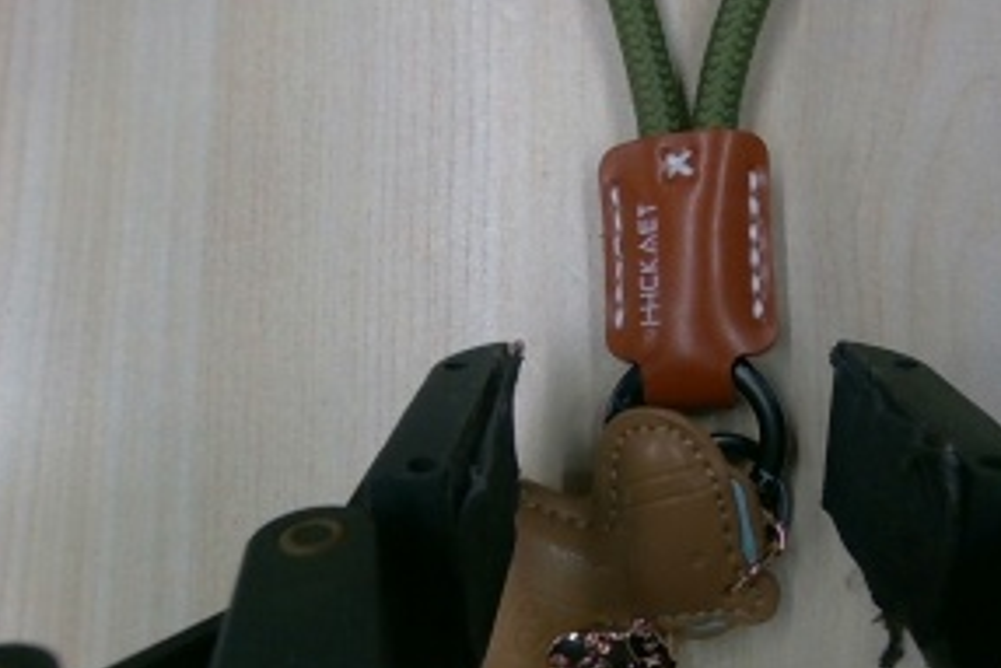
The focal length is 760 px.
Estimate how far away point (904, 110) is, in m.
0.118
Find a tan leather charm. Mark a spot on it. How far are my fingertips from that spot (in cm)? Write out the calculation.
Where the fingertips would meet: at (677, 396), depth ~ 11.4 cm
Tan leather charm: at (687, 190), depth ~ 10.8 cm
Forward = object depth - fingertip depth = 10.8 - 11.4 = -0.6 cm
Right of the fingertips ~ 0.1 cm
Down from the fingertips ~ -3.0 cm
Straight-line distance = sqrt(forward**2 + right**2 + down**2) = sqrt((-0.6)**2 + 0.1**2 + (-3.0)**2) = 3.1 cm
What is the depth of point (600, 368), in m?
0.122
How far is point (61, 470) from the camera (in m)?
0.132
